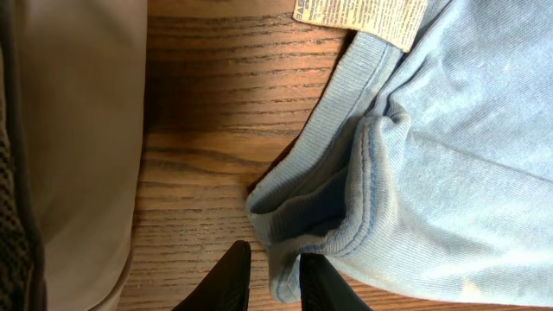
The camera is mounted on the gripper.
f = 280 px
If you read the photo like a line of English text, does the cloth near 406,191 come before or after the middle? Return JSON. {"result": "after"}
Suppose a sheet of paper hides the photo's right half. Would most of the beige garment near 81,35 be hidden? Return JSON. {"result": "no"}
